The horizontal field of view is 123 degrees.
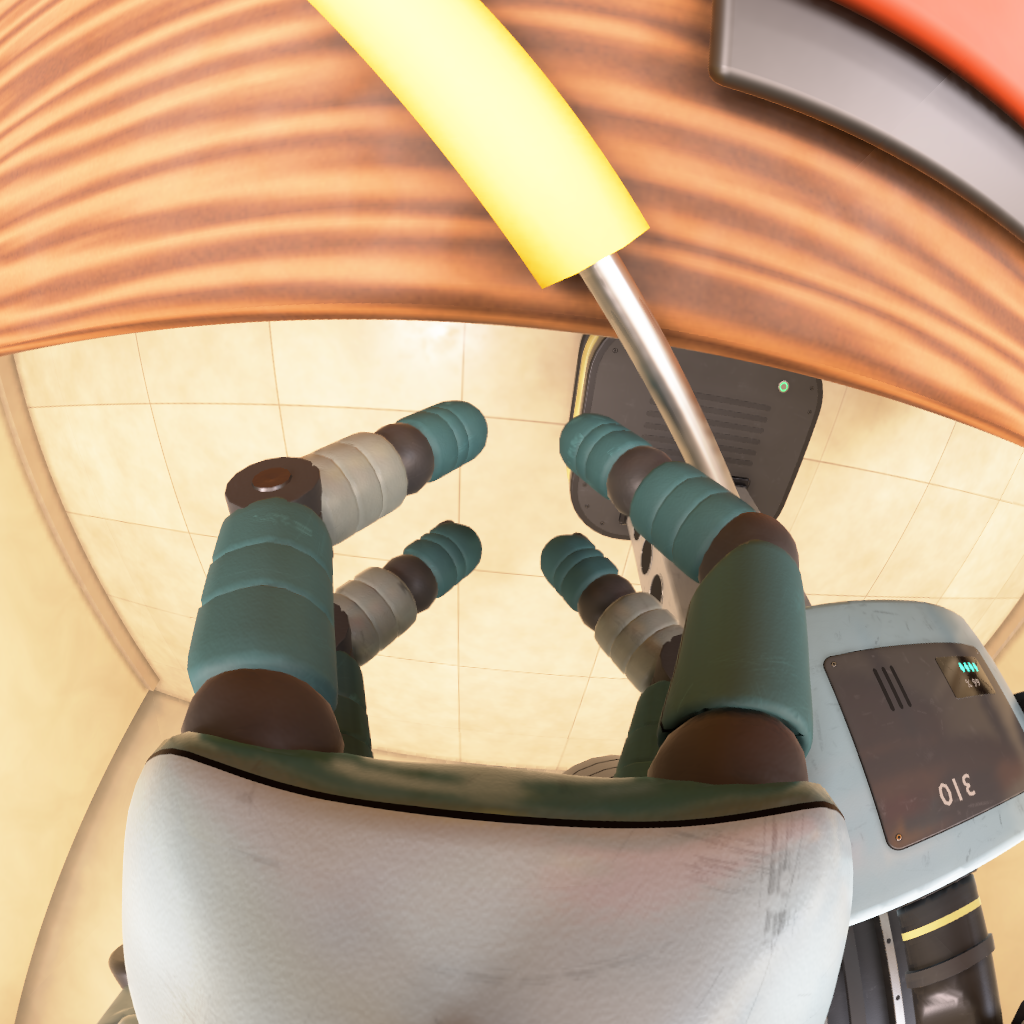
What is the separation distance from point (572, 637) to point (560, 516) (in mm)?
461

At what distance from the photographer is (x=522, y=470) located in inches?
43.83

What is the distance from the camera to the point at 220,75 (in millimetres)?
71

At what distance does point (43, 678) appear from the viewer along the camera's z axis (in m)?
1.17

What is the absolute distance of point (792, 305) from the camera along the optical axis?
10.3cm

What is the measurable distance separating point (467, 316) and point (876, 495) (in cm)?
141.3

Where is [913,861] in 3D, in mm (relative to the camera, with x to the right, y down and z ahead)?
(211, 183, 138)

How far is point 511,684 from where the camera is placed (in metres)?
1.60

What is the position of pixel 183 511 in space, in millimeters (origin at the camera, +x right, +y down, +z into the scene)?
(-1028, -2, 1255)

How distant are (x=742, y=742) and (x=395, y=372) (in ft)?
3.42

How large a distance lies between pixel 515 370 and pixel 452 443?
3.008ft

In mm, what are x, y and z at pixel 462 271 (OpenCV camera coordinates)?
(-12, -58, 106)

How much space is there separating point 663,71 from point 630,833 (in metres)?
0.14

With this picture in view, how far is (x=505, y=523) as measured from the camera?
1204 mm

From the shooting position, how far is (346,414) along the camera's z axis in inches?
41.44

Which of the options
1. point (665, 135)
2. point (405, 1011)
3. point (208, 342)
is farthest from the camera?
point (208, 342)

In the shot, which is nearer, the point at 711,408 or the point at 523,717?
the point at 711,408

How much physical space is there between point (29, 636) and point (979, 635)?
160.13 inches

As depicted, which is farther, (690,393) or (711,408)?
(711,408)

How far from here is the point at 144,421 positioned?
1.08 meters

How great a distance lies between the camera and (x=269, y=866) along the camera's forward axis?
0.03 m

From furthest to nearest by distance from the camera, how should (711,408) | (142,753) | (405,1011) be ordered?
1. (142,753)
2. (711,408)
3. (405,1011)
